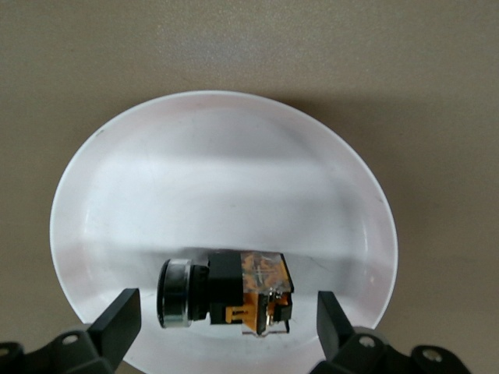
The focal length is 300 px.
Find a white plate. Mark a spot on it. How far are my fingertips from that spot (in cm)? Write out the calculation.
Where the fingertips would meet: at (231, 298), depth ~ 16.4 cm
White plate: at (192, 171), depth ~ 16.4 cm
Ahead = object depth - fingertip depth = 16.4 - 16.4 = 0.0 cm
Right of the fingertips ~ -2.1 cm
Down from the fingertips ~ -6.9 cm
Total distance = sqrt(ahead**2 + right**2 + down**2) = sqrt(0.0**2 + (-2.1)**2 + (-6.9)**2) = 7.2 cm
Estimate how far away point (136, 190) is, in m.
0.170
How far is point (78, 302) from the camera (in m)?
0.178
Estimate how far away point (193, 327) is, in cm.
20.0
